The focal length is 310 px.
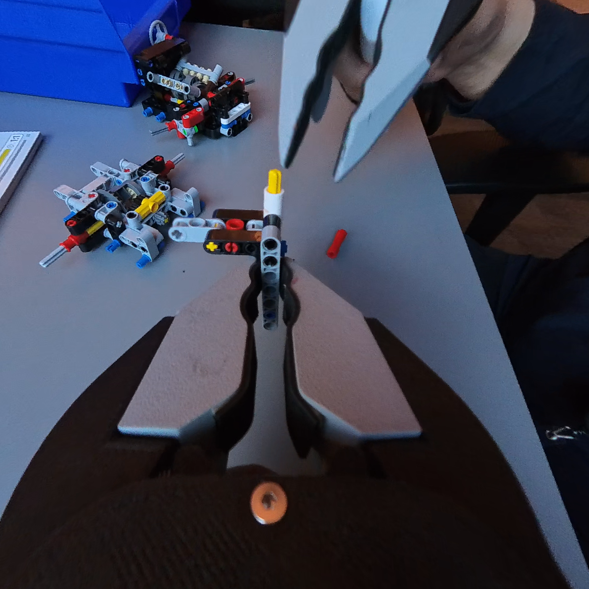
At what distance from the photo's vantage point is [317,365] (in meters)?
0.080

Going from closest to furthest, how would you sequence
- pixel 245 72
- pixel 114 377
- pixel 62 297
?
pixel 114 377
pixel 62 297
pixel 245 72

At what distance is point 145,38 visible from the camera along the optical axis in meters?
0.268

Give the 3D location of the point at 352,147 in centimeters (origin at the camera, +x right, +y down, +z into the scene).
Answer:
(2.8, -7.2, 15.1)

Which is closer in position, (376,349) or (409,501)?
(409,501)

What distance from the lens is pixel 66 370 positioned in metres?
0.158

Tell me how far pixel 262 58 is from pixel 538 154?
34.0 centimetres

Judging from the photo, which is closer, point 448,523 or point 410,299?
point 448,523

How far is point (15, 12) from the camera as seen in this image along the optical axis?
21.8 centimetres

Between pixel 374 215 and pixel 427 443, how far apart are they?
21.1 cm

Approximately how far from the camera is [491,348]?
0.659ft

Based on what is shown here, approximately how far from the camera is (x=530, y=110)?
0.899 feet

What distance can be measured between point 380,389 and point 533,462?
5.98 inches

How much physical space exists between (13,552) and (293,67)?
0.630 feet

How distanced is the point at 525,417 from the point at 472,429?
0.149 m

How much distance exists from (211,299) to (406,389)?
6.3 centimetres

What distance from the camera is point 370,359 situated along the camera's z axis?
8.3 cm

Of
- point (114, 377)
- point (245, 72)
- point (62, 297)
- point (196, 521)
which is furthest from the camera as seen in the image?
point (245, 72)

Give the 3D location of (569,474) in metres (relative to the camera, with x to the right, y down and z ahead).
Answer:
(0.193, 0.128, 0.236)

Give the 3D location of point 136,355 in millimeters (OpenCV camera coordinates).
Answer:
(-42, 16, 79)

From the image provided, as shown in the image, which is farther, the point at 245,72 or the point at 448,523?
the point at 245,72

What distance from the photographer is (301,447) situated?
0.495 feet

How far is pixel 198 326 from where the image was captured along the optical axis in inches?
3.52
